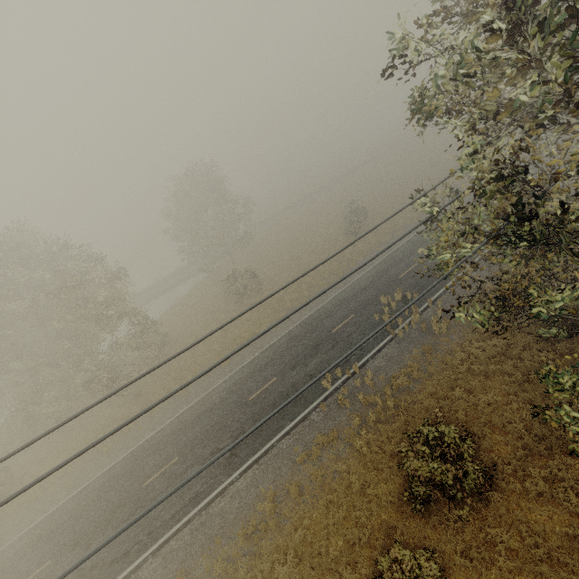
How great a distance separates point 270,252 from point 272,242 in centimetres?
331

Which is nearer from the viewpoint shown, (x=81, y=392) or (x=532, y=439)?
(x=532, y=439)

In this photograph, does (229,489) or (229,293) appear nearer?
(229,489)

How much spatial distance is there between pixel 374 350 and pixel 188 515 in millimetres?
13293

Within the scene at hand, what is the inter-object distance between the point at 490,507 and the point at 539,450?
111 inches

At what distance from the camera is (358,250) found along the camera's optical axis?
30156 millimetres

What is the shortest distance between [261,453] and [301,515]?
144 inches

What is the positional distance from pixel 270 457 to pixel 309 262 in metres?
20.8

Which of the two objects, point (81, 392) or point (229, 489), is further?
point (81, 392)

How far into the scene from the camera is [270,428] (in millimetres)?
16562

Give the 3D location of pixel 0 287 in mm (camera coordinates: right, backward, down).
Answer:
(-18268, -18297, -143)

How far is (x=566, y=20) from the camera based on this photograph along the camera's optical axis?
479 centimetres

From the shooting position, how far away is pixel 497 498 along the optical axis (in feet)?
34.9

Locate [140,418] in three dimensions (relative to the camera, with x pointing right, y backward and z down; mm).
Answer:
(-11333, -22047, 9818)

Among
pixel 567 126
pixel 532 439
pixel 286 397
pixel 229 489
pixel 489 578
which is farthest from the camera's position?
pixel 286 397

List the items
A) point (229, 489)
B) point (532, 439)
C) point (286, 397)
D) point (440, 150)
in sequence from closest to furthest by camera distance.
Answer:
point (532, 439) → point (229, 489) → point (286, 397) → point (440, 150)

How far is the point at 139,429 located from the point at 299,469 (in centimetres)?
1322

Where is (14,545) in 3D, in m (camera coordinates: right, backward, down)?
(-16.00, -16.81, 14.89)

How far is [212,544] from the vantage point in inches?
512

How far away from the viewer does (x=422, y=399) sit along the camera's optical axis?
48.5 feet

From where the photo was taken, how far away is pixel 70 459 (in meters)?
4.21

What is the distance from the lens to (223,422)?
1812 centimetres
